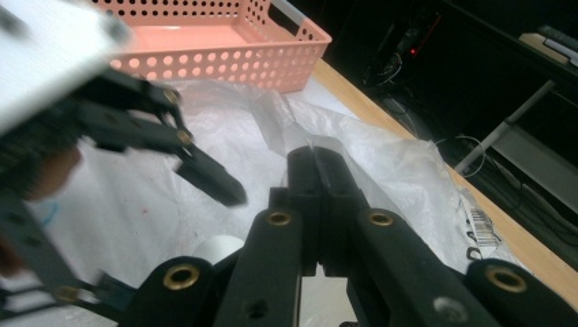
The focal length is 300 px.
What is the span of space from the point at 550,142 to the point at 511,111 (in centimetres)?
20.3

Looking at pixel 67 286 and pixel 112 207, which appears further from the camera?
pixel 112 207

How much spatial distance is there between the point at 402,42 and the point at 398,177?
5.643 feet

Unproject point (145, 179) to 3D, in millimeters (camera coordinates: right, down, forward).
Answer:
(-128, 14, 264)

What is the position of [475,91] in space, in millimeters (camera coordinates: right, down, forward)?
(959, -367, 1513)

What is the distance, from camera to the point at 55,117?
11.5 centimetres

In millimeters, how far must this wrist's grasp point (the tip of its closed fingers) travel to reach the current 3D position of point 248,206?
174

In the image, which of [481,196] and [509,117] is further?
[509,117]

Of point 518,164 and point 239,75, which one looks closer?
point 239,75

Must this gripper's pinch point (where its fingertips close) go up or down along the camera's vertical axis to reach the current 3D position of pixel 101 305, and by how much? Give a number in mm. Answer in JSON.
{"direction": "down", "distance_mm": 51}

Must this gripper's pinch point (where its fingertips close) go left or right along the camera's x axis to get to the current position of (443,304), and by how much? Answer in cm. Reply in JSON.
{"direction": "right", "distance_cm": 1.7}

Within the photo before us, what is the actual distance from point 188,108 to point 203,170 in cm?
17.9

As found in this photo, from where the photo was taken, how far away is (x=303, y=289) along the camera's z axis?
23.7cm

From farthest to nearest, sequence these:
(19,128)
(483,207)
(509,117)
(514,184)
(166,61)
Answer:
1. (514,184)
2. (509,117)
3. (483,207)
4. (166,61)
5. (19,128)

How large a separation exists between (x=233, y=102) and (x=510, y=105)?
148.2 cm

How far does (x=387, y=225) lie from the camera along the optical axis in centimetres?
6.7

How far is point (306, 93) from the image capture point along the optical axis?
0.441 m

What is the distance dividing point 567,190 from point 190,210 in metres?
1.675

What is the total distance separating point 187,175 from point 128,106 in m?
0.048

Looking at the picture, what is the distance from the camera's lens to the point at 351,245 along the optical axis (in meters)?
0.077

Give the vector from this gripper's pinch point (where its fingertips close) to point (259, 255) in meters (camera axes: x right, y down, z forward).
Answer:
(-0.015, 0.012, -0.053)

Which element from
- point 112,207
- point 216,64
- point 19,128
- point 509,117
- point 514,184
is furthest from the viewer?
point 514,184

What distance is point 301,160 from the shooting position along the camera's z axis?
0.335ft

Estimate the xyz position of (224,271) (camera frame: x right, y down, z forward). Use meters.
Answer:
(-0.014, 0.023, 0.063)

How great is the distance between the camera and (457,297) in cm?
5.0

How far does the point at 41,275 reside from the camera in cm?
10.4

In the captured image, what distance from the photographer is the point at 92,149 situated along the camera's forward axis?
269 millimetres
